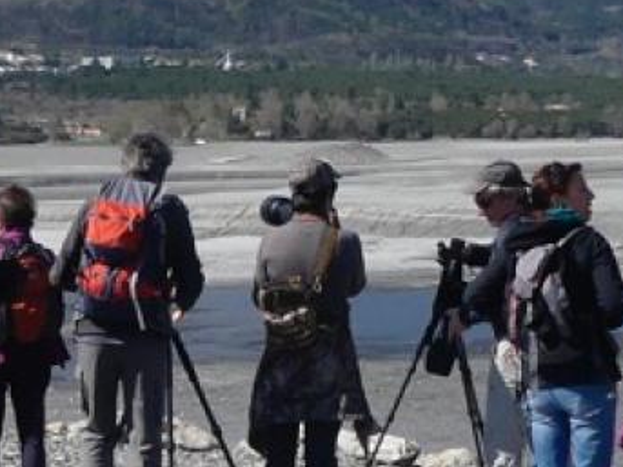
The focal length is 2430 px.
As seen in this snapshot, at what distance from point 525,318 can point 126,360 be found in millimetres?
1706

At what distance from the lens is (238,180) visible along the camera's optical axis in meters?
60.4

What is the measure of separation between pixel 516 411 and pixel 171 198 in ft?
5.29

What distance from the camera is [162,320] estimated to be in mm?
9031

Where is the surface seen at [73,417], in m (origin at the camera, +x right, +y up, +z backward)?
(-1.63, -1.26, -16.68)

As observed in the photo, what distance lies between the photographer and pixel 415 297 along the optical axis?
95.2 feet

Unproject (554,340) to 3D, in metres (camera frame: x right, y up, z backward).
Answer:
(0.79, -0.35, -8.04)

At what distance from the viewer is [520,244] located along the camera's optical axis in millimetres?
8297

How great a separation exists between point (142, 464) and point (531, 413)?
5.77ft

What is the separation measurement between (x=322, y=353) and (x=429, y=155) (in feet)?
226

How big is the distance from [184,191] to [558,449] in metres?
46.6

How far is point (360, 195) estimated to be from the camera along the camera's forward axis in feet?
172

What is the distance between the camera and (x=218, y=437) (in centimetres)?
1040

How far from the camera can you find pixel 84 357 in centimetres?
909

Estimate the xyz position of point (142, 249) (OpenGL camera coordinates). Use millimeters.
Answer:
(-618, -59, -8878)

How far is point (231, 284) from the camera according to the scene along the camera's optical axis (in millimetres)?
30054

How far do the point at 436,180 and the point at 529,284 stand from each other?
5018 cm

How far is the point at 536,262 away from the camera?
8105 mm
